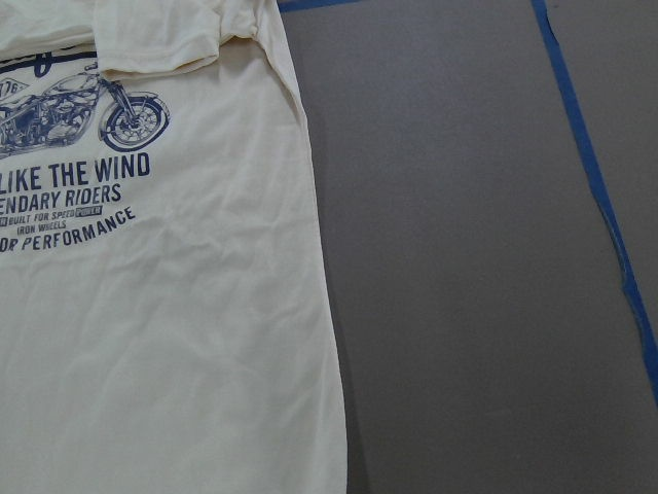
Camera-to-pixel (x=582, y=443) range? I'd estimate 26.4 cm.
Tell me which of pixel (x=336, y=440) and pixel (x=182, y=61) sits nearer to the lens. Pixel (x=336, y=440) is nearer.
How far off is pixel (x=599, y=368) from whoever took this picture? It's roughly 27.6 cm from the lens.
the depth at pixel (x=593, y=117)? It's 32.7 cm away.
Depth to pixel (x=290, y=423), please. Approximately 27.6 cm.
Is distance camera to pixel (x=429, y=224) smaller than 17 cm? Nope.
